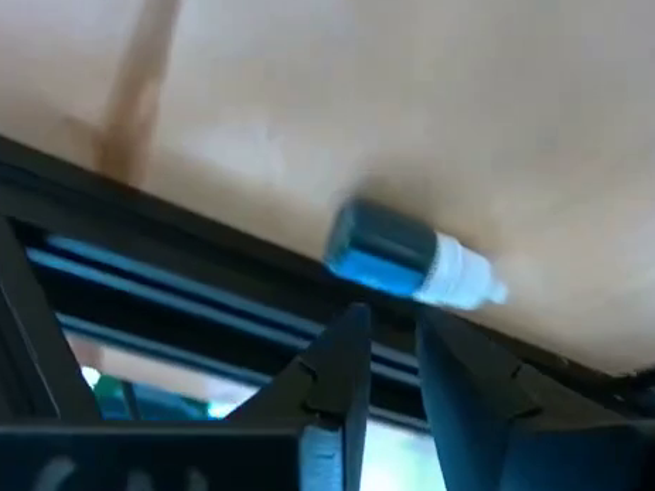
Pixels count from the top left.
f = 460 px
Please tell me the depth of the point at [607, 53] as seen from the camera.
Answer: Somewhere near 7.7 centimetres.
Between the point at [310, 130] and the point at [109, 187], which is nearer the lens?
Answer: The point at [310, 130] is the nearer one.
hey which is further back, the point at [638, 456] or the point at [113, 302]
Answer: It's the point at [113, 302].
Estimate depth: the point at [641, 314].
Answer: Somewhere near 14.6 centimetres.
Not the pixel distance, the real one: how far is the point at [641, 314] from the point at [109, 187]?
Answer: It comes to 16.9 centimetres.
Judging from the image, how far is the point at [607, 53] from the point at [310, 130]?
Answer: Around 5.9 centimetres, point to point.
